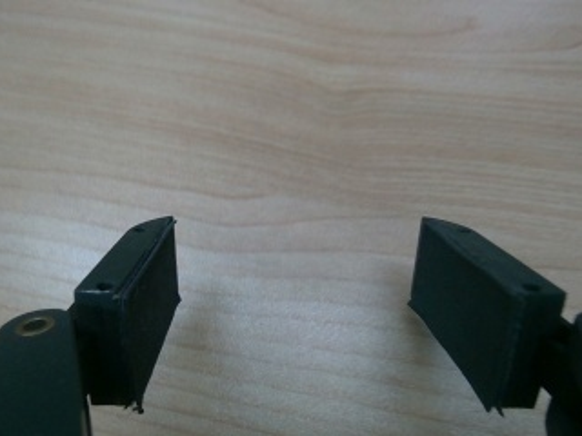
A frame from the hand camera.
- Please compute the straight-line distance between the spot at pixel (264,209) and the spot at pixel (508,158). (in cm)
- 8.2cm
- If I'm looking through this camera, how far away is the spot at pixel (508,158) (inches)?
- 5.3in
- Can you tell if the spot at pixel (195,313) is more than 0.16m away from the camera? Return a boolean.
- false
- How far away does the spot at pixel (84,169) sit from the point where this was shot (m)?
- 0.133m
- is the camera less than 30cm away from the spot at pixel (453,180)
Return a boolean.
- true
